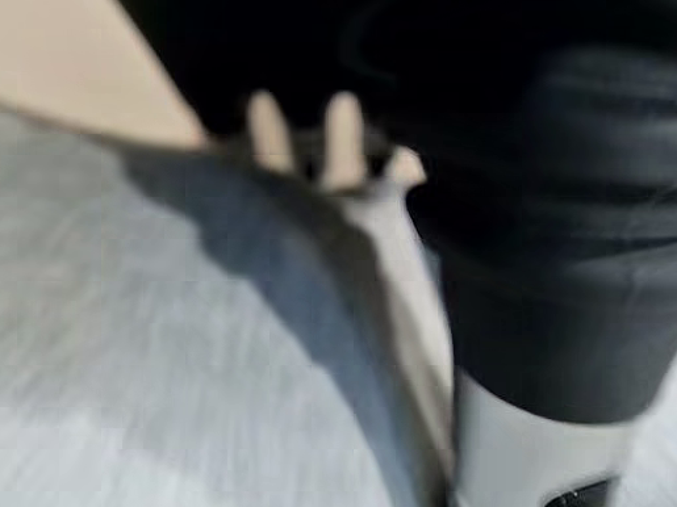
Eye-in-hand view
Query: If you measured straight from the point at (627, 392) to the point at (517, 422) with a ruler, what would you get? I need it in cm. No need to be exact.
Result: 2
Query: Give an estimate of the distance between the point at (643, 402) and the point at (569, 176). I need it in cm. No need to be exact.
Result: 5
Query: What's the depth of the point at (604, 273) in this frame? I need it in cm. No need to be exact.
Result: 6
Query: What distance is the point at (627, 392) from the camera at? I need it in cm. No need to be exact.
Result: 8
